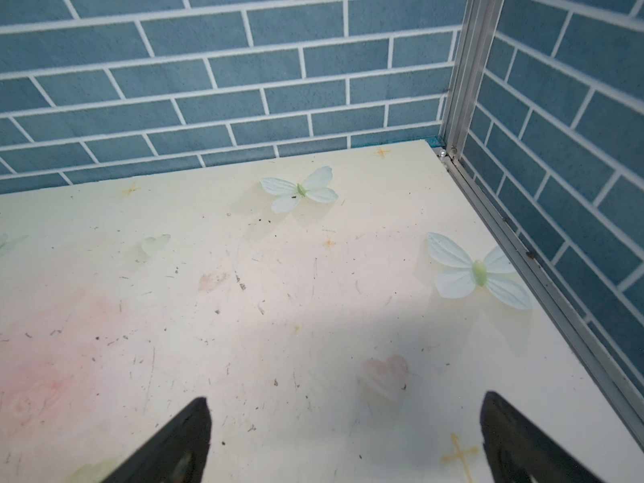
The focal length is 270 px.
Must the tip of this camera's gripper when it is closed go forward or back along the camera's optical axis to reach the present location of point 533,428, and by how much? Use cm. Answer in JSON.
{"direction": "back", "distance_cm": 2.3}

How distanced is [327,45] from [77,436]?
454 mm

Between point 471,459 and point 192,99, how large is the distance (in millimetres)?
496

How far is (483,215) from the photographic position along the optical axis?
0.344 metres

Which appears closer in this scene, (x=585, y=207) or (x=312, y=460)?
(x=312, y=460)

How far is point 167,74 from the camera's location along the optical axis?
38.8 centimetres

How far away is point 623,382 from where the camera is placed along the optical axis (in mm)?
224

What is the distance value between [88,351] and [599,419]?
1.370 feet

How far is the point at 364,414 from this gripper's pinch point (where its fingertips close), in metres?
0.126

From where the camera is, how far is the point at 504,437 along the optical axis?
0.073 meters

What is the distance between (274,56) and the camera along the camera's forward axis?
37.8 cm

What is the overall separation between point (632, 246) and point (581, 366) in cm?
10.7

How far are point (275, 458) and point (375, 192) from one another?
29.3 centimetres

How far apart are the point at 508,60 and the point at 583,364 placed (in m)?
0.330

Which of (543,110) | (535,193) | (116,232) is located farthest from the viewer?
(116,232)

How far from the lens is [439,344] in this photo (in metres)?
0.224

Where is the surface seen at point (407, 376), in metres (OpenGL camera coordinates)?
(0.069, -0.102, -0.210)

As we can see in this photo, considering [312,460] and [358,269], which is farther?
[358,269]

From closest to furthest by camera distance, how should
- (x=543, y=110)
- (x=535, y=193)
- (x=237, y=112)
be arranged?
(x=543, y=110), (x=535, y=193), (x=237, y=112)

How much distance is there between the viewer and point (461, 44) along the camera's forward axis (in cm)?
37.4

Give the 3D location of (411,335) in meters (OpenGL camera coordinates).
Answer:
(0.079, -0.078, -0.232)

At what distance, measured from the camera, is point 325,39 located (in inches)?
14.37

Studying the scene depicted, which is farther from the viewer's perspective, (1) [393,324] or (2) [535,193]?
(2) [535,193]

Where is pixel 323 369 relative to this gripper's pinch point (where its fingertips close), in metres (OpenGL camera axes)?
(-0.004, -0.046, -0.130)

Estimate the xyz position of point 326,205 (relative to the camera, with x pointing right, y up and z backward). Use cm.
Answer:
(0.7, 4.4, -36.4)

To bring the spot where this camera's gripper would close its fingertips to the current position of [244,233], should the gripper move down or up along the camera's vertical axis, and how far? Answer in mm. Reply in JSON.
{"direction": "up", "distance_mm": 62}

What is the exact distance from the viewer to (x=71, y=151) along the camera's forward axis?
0.453 metres
